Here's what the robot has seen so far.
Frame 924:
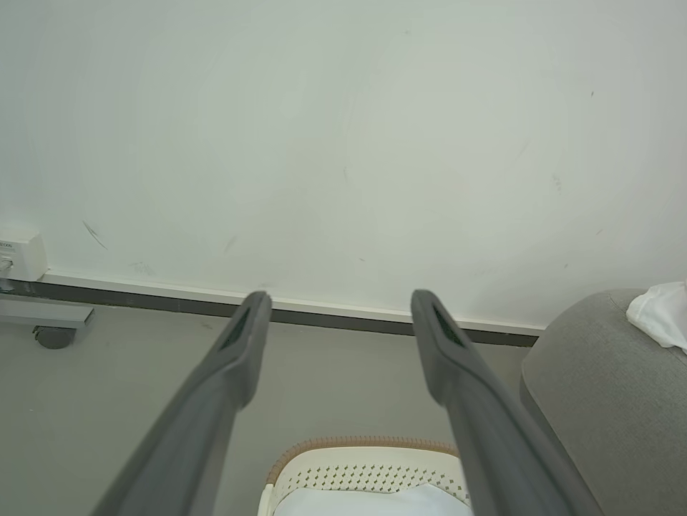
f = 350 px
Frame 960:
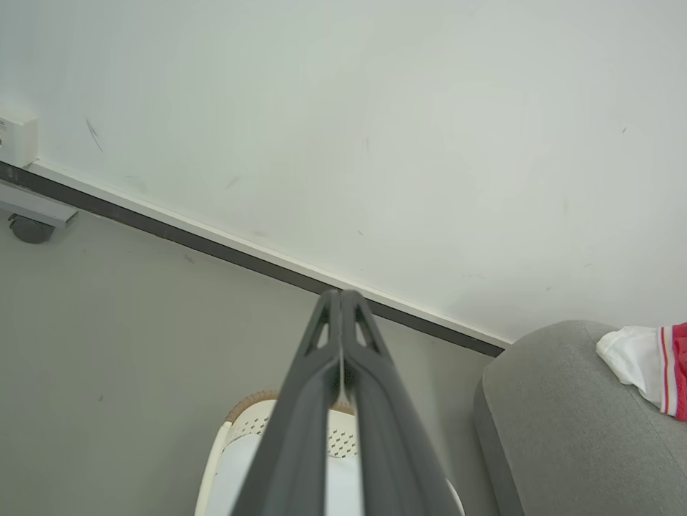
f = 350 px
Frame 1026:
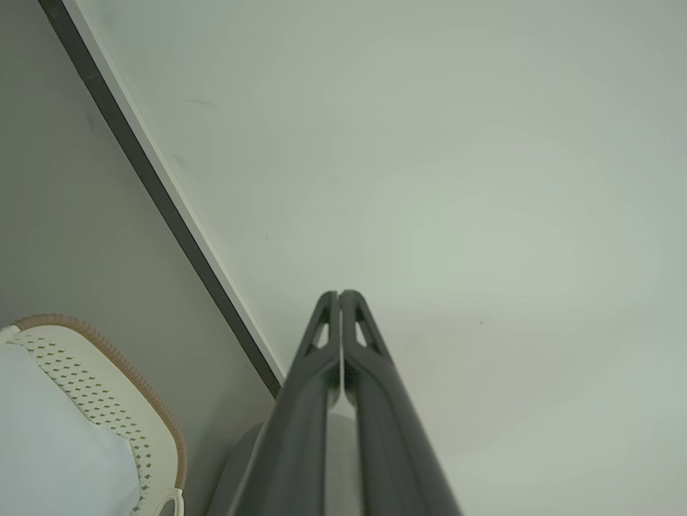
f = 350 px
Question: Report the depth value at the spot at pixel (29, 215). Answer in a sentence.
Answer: The camera is 468 mm from the spot at pixel (29, 215).

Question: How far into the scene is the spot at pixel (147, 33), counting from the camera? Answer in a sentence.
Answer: It's roughly 561 mm from the lens.

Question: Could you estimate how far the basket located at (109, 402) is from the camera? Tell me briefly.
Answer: Roughly 424 mm from the viewpoint.

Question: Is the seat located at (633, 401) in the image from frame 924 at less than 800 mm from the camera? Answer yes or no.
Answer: Yes.

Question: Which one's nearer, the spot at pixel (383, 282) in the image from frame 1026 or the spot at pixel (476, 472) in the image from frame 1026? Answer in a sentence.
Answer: The spot at pixel (383, 282) in the image from frame 1026 is closer.

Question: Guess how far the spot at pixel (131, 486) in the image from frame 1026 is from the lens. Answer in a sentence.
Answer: Its depth is about 430 mm.

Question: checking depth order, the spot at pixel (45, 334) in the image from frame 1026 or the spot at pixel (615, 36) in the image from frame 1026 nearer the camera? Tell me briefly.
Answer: the spot at pixel (45, 334) in the image from frame 1026

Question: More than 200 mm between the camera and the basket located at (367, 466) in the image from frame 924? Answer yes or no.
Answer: Yes.

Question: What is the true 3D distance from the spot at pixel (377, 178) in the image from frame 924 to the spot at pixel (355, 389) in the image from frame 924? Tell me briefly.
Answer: 419 mm

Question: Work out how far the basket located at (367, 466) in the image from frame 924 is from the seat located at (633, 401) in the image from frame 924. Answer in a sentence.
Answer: It's about 370 mm.

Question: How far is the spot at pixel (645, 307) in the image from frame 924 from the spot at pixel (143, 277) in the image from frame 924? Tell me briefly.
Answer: About 886 mm apart.

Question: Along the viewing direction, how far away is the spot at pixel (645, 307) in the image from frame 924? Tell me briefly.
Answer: 498 mm.

